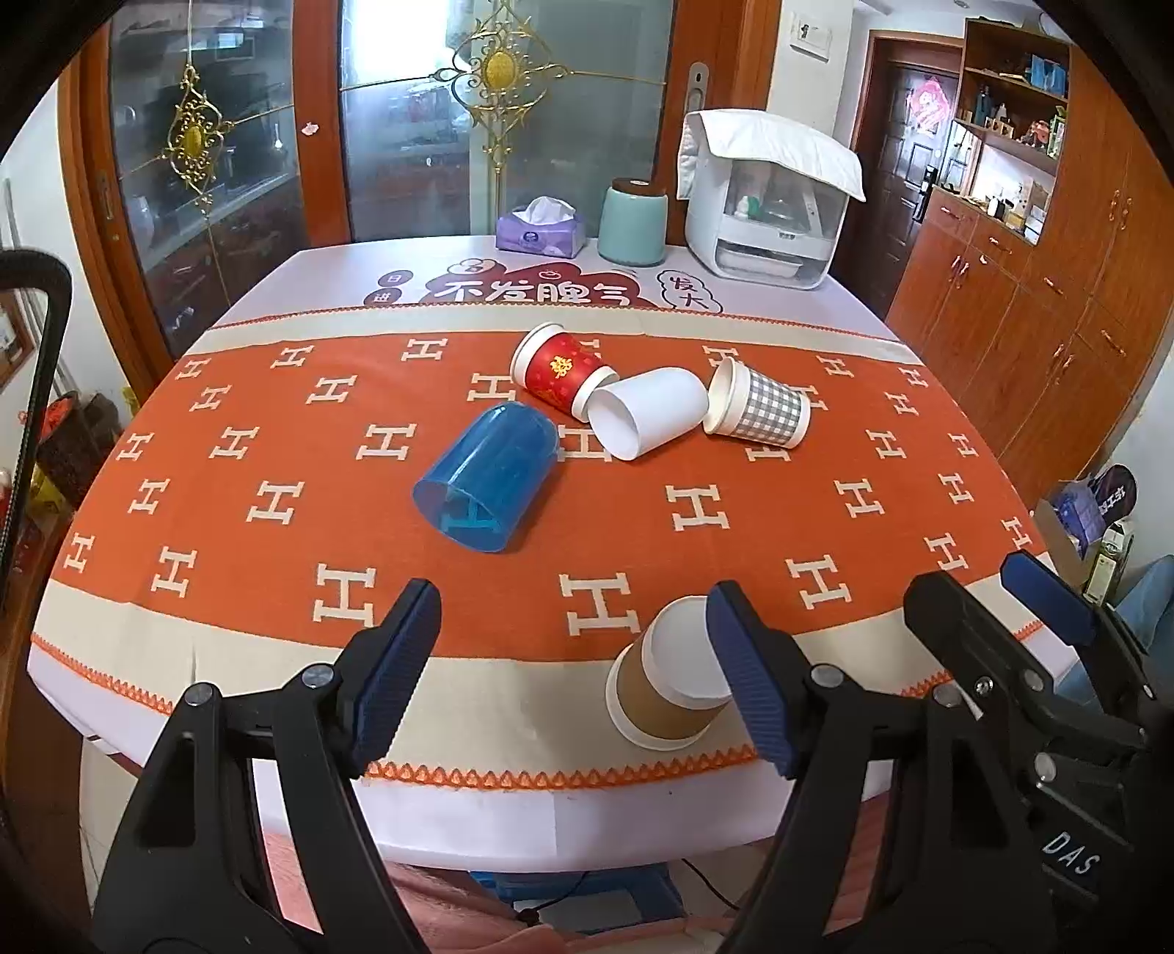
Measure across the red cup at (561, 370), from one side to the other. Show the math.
True size ≈ 5.9 cm
Edge pixels: (540, 399), (581, 345)
Apparent size = √((581 - 540)² + (399 - 345)²) = 68 px
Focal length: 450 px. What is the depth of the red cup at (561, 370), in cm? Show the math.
Depth = focal length · true size / apparent size = 450 · 5.9 / 68 = 39.0 cm
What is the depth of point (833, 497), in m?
0.371
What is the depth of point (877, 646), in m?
0.269
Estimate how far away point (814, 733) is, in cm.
6.2
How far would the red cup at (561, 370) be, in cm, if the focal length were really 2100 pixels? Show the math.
Depth = focal length · true size / apparent size = 2100 · 5.9 / 68 = 182.2 cm
